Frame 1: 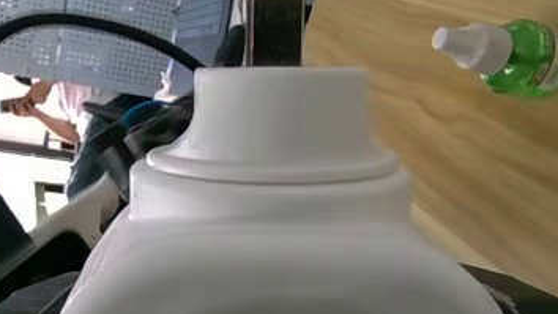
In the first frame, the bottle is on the right.
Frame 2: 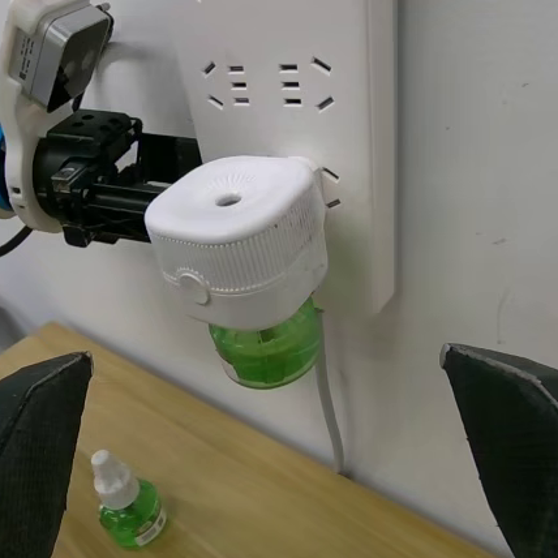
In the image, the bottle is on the left.
